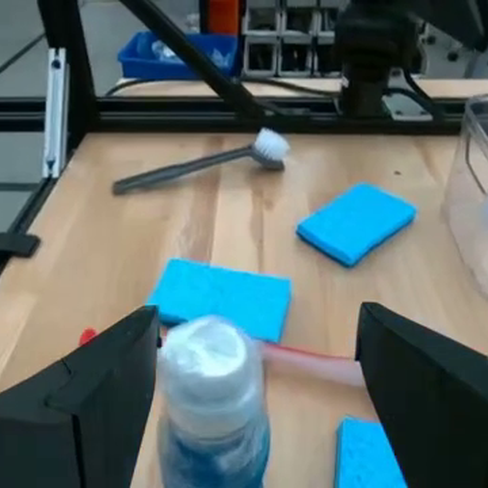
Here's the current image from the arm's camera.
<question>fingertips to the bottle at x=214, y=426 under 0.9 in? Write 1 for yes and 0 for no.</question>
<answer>0</answer>
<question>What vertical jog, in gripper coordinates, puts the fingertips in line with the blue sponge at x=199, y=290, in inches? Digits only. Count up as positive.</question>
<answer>-3.8</answer>
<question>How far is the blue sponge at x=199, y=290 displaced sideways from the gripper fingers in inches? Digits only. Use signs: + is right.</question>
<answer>-0.8</answer>
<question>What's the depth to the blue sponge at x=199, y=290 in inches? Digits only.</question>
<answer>13.5</answer>
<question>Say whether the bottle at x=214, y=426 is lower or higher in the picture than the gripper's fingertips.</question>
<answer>lower</answer>
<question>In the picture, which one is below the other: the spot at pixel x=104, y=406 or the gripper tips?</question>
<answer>the spot at pixel x=104, y=406</answer>
